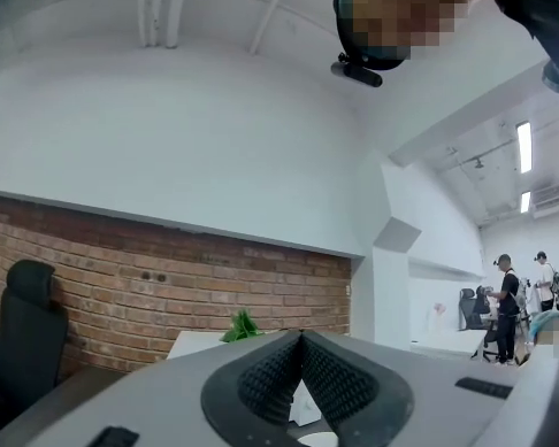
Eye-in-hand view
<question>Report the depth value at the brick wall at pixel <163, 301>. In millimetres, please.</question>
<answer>641 millimetres</answer>
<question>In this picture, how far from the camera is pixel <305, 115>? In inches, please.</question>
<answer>48.0 inches</answer>
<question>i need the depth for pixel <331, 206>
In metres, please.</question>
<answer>0.998 metres</answer>
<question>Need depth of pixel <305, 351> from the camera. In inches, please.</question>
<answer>3.4 inches</answer>
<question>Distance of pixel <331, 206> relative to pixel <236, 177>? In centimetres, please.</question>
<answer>55.2 centimetres</answer>
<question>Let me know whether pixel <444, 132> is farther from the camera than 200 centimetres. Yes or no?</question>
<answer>no</answer>
